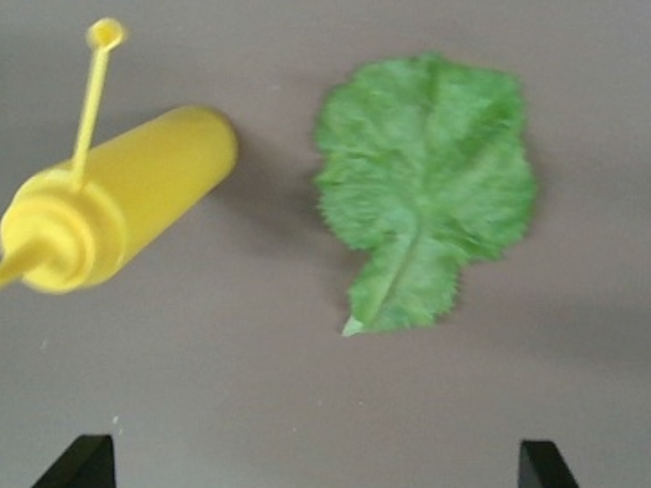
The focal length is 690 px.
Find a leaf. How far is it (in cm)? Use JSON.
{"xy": [426, 181], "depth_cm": 36.6}
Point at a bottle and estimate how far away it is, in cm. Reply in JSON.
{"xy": [84, 215], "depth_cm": 24.8}
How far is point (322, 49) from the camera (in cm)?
36.4
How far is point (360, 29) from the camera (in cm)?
35.8
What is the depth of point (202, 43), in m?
0.371
